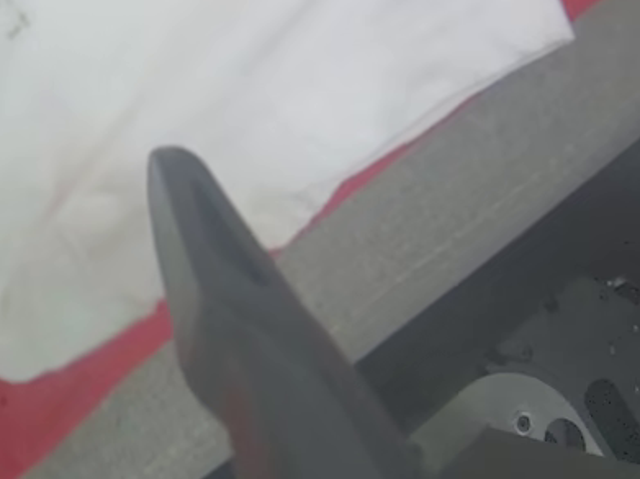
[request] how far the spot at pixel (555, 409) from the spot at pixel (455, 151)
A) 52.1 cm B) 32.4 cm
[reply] B
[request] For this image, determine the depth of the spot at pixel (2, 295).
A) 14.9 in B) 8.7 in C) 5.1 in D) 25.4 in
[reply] C
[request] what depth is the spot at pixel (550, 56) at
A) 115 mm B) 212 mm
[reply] B
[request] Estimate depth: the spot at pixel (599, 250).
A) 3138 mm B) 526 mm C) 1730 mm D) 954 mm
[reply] B
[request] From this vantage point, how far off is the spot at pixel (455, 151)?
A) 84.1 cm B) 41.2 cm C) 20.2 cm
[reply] C
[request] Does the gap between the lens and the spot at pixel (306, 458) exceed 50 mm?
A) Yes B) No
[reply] A
